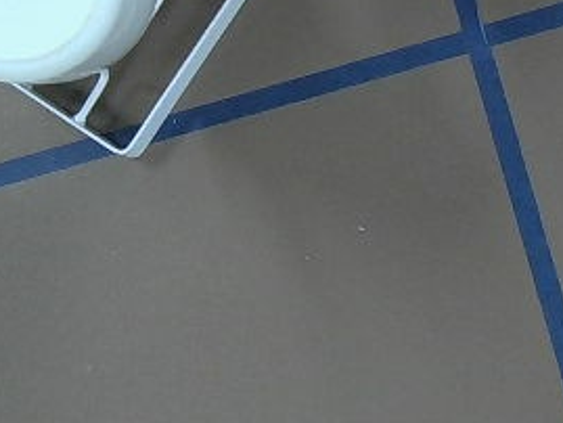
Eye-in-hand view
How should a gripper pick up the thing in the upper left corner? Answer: Move the camera to see all of it first, then grip it gently by a firm part of its frame.
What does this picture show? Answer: A brownish-grey surface crossed by strips of blue tape, with part of a rounded white object and a pale angular frame at the top left.
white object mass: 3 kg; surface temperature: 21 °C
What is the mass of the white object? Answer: 3 kg
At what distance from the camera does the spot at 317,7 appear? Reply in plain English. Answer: I'd say 41 cm.
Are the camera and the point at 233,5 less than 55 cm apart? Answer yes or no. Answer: Yes
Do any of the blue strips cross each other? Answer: Yes, at the upper right.
